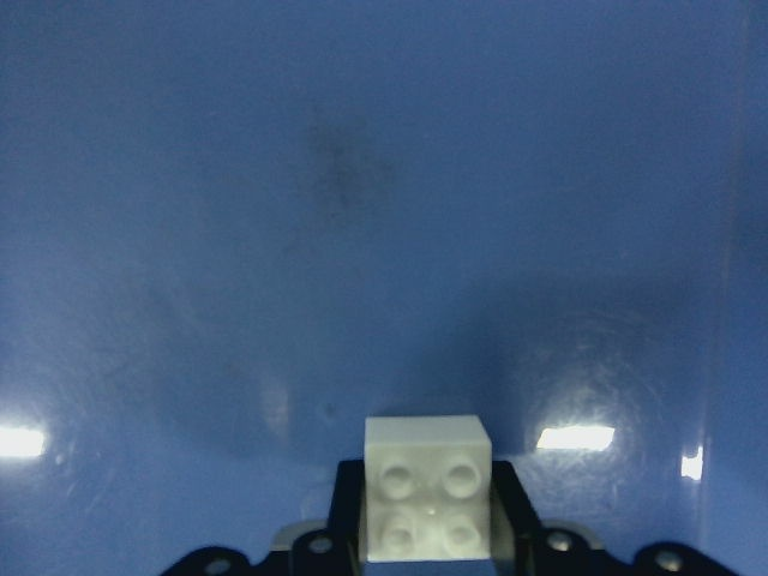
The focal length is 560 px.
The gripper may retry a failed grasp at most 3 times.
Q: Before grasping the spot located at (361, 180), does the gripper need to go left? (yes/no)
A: Yes
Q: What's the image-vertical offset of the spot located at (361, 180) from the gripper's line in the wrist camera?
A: 3.5 inches up
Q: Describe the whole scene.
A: A shiny blue surface fills most of the view, with a dark smudge and bright reflections of light on it. At the bottom edge, a black gripper has its fingers on either side of a white studded block. Nothing else is clearly lying on the surface.
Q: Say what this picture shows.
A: A white toy-style block with studs sits between the dark fingers of a gripper, over a smooth blue surface.
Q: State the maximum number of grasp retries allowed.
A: At most 3 retries are allowed.
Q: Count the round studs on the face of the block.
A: Four studs.
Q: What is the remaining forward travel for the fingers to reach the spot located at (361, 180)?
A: About 0.6 inches
